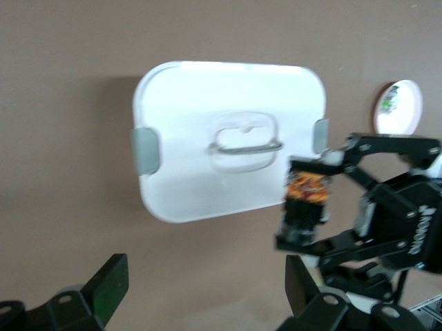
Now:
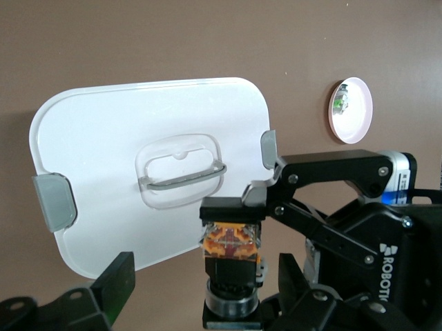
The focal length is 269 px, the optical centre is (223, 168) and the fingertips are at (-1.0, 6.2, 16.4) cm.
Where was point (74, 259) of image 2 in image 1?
[152, 200]
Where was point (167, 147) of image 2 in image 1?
[236, 120]
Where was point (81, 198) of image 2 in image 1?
[166, 152]
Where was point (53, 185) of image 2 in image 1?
[148, 137]
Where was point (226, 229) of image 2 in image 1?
[307, 178]
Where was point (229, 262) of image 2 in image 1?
[302, 203]
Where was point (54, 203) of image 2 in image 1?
[146, 152]
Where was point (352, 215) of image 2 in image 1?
[402, 182]
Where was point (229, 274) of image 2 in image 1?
[301, 212]
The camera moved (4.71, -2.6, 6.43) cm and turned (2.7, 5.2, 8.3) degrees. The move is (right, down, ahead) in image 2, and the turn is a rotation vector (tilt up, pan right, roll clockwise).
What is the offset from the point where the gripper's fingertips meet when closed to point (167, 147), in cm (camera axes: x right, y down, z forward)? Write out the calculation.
Same point in image 1: (236, 120)
Lens distortion: small
Without the rotation = (236, 120) rotated by (-2.7, -5.2, -8.3) degrees = (206, 133)
Disparity in x = 206 − 167 = 39 px
Pixels from centre = 206 − 223 = -17 px
Depth = (focal length × move right − pixels from centre × move ahead) / disparity = (269 × 4.71 − (-17) × 6.43) / 39 = (1266.99 − (-109.31)) / 39 = 1376.3 / 39 = 35.3 cm
Right of the camera = (x − centre x) × depth / focal length = (167 − 223) × 35.3 / 269 = -7.3 cm
Down from the camera = (y − centre y) × depth / focal length = (147 − 168) × 35.3 / 269 = -2.8 cm
From the fingertips = (right, down, depth) − fingertips = (-7.3, -2.8, 35.3) − (-1.0, 6.2, 16.4) = (-6.3, -9.0, 18.9) cm
Is that point where the fingertips would close? no
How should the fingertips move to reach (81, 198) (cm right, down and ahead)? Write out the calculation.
Same point in image 1: (166, 152)
Lens distortion: small
Without the rotation = (166, 152) rotated by (-2.7, -5.2, -8.3) degrees = (139, 175)
Disparity in x = 139 − 81 = 58 px
Pixels from centre = 139 − 223 = -84 px
Depth = (focal length × move right − pixels from centre × move ahead) / disparity = (269 × 4.71 − (-84) × 6.43) / 58 = (1266.99 − (-540.12)) / 58 = 1807.11 / 58 = 31.2 cm
Right of the camera ≈ -16.6 cm
Down from the camera ≈ 3.6 cm
From the fingertips = (right, down, depth) − fingertips = (-16.6, 3.6, 31.2) − (-1.0, 6.2, 16.4) = (-15.6, -2.6, 14.8) cm
Is that point where the fingertips would close? no
